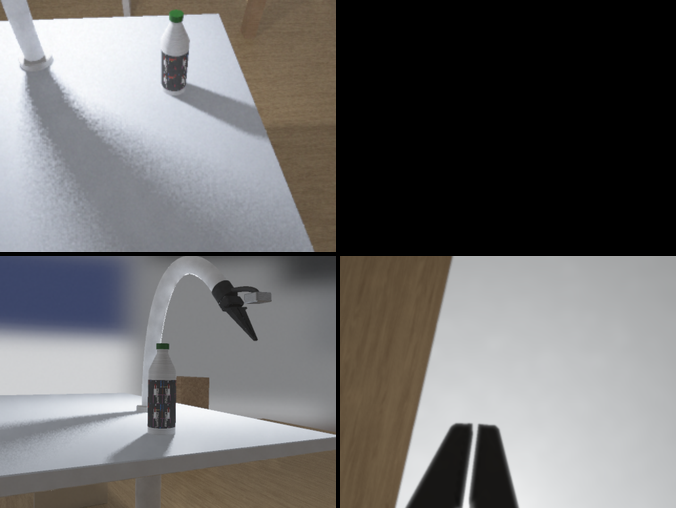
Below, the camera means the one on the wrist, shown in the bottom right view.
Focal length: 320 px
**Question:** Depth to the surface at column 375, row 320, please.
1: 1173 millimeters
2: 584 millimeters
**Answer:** 1

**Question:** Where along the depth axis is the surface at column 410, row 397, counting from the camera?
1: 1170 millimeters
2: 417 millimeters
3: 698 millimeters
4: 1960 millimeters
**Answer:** 1

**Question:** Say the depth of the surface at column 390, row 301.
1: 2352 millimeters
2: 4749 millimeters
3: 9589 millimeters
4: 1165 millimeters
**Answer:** 4

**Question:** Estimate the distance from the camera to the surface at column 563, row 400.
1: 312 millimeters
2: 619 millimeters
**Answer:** 1

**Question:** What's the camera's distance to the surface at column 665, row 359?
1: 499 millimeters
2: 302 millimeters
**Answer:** 2

